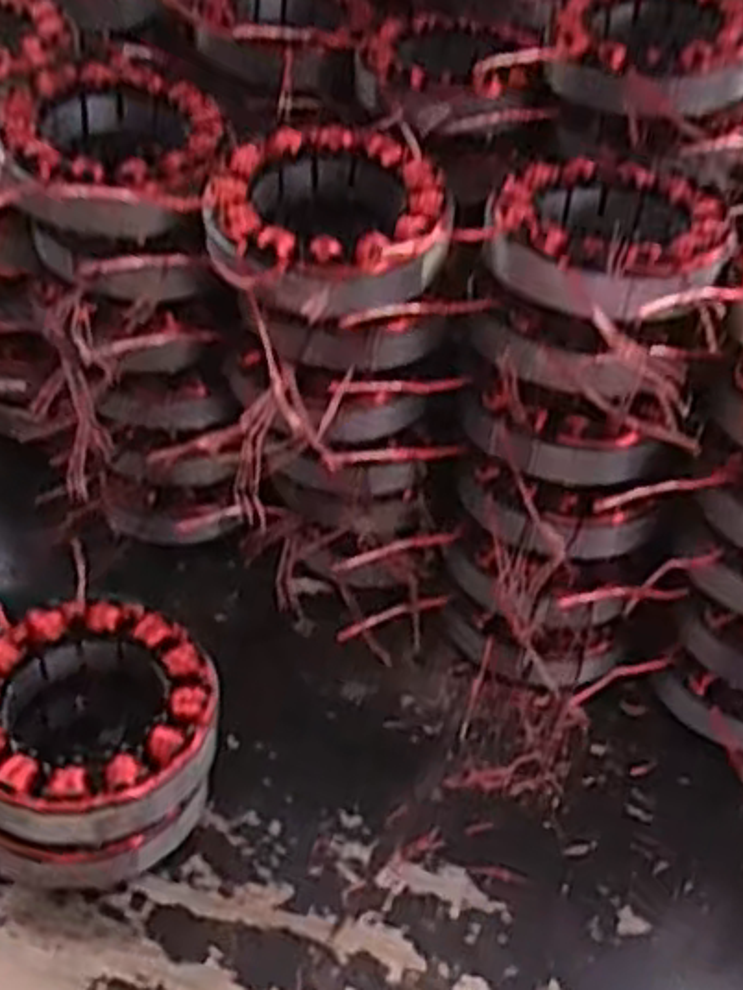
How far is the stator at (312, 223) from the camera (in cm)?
40.9
